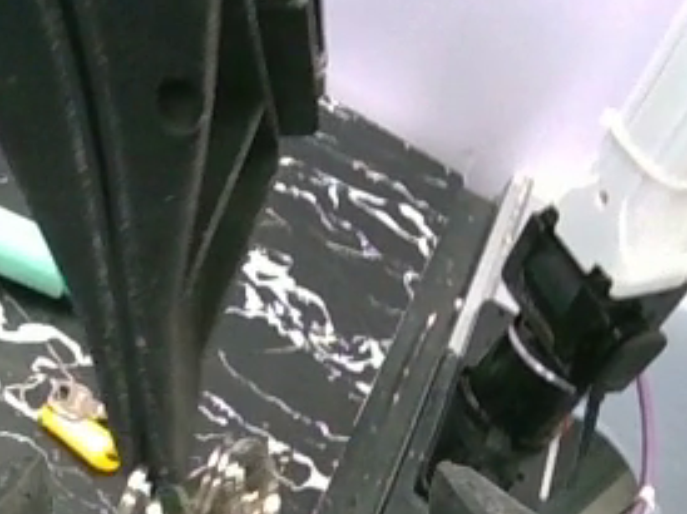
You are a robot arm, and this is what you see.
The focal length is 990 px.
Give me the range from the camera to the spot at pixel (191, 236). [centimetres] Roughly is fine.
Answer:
Estimated at 18 centimetres.
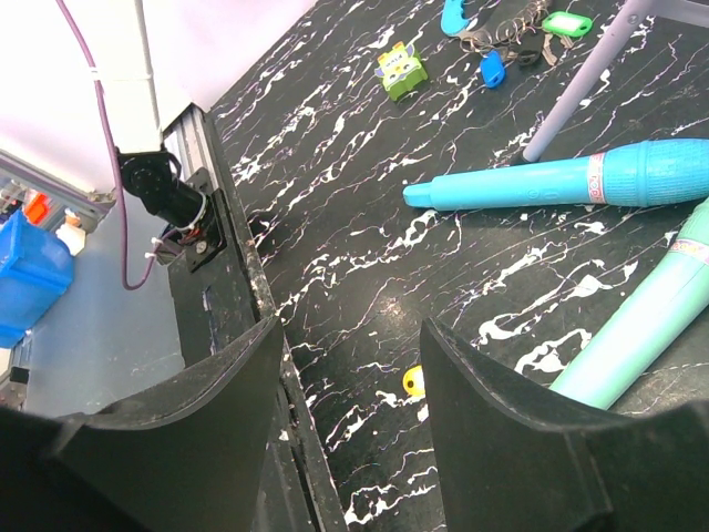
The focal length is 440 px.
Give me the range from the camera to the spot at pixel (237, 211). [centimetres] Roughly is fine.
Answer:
Estimated at 61 centimetres.
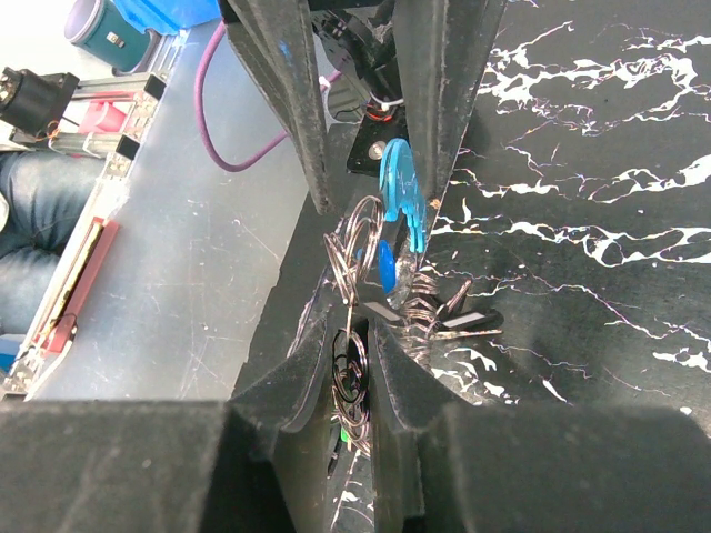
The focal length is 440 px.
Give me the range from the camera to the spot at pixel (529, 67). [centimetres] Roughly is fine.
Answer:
Estimated at 37 centimetres.
